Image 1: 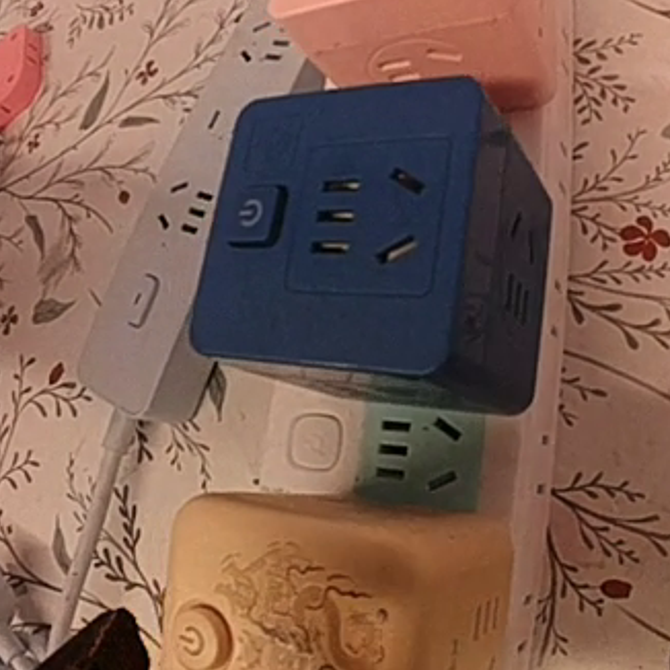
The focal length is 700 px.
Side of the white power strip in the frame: left.
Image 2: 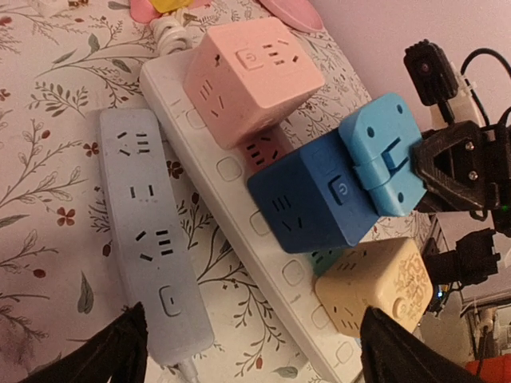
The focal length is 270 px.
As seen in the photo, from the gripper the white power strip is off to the left.
